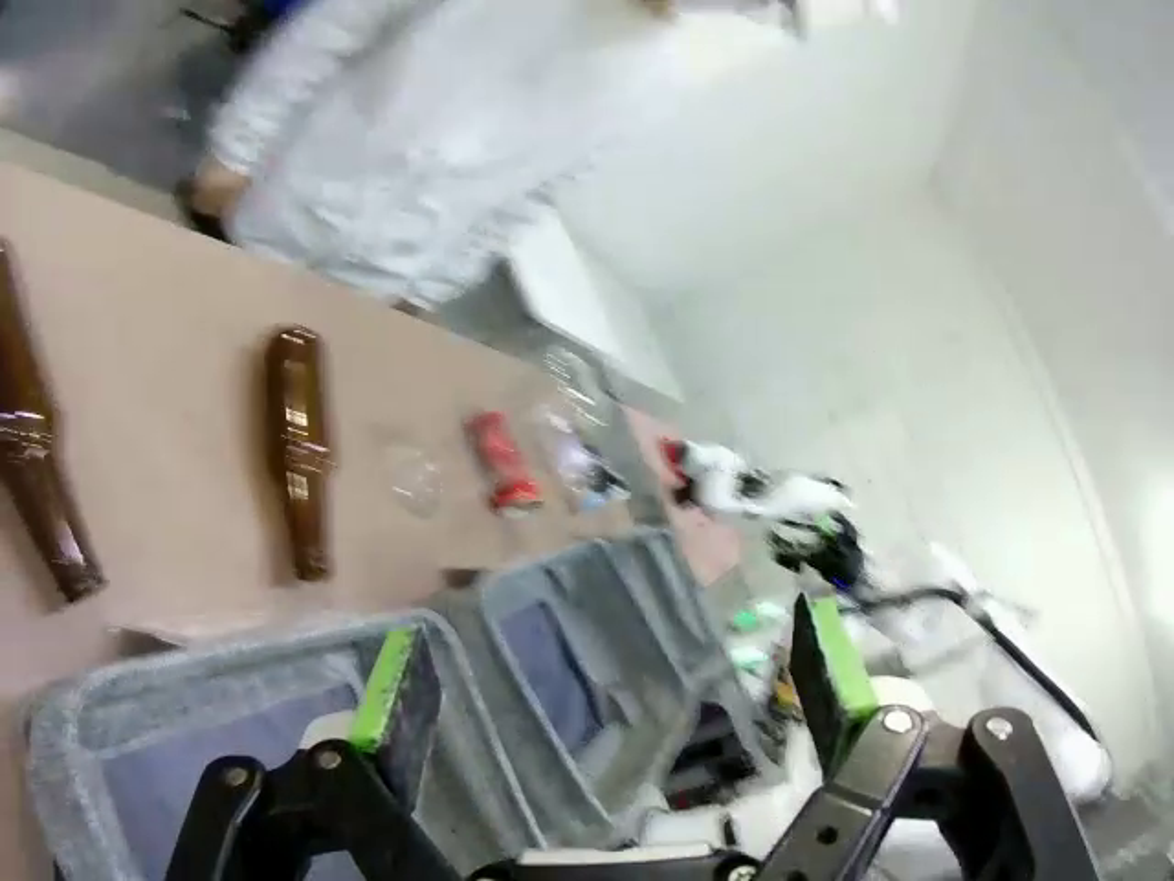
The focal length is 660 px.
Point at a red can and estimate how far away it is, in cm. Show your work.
Location: (499, 461)
Edge pixels: (485, 412), (521, 510)
Apparent size = √((521 - 485)² + (510 - 412)²) = 104 px
Physical size ≈ 12.1 cm
Depth = focal length · physical size / apparent size = 660 · 12.1 / 104 = 76.8 cm
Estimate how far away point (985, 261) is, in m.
3.05
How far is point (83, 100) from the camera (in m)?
1.12
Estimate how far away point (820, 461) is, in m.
3.39
